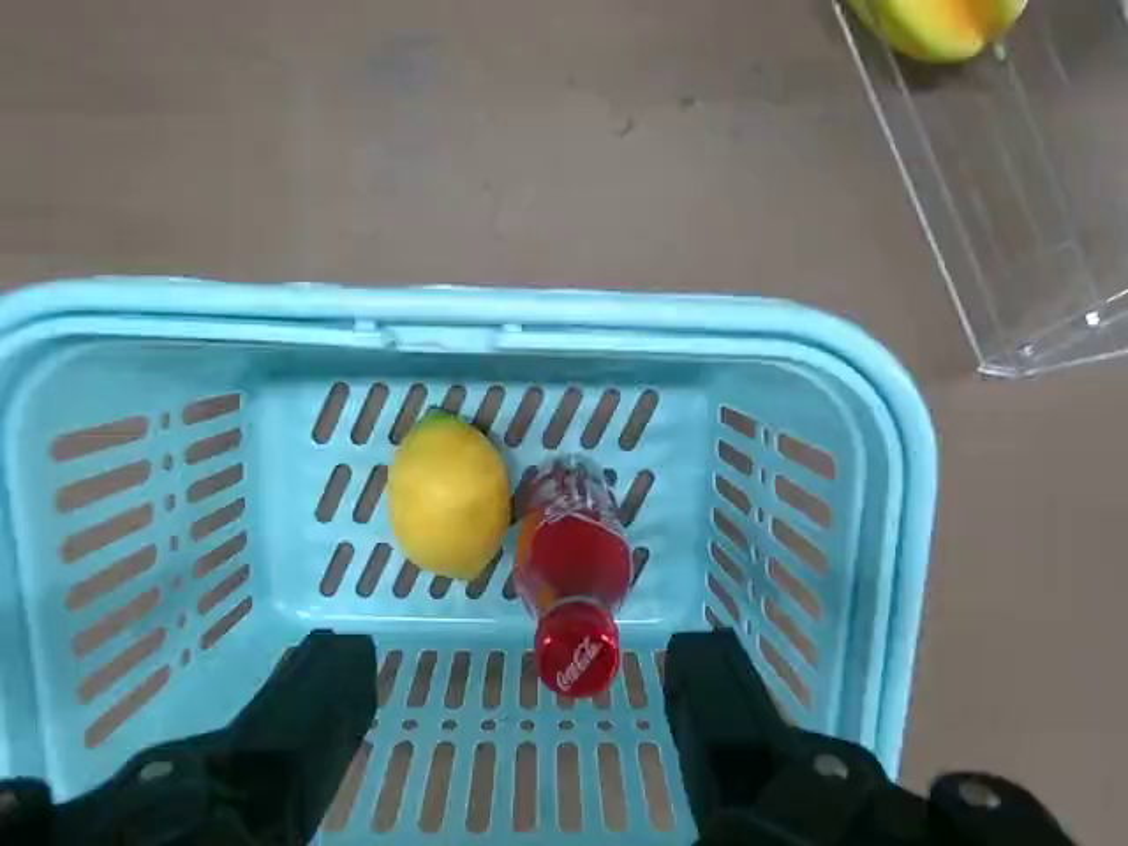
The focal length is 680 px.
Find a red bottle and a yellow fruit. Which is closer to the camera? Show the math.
Red bottle: pixel (578, 559), depth ~ 26.5 cm
Yellow fruit: pixel (448, 496), depth ~ 33.8 cm
Compare the depths: 26.5 < 33.8
Answer: red bottle
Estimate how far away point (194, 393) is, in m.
0.321
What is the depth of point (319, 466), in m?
0.391
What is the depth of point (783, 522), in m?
0.297
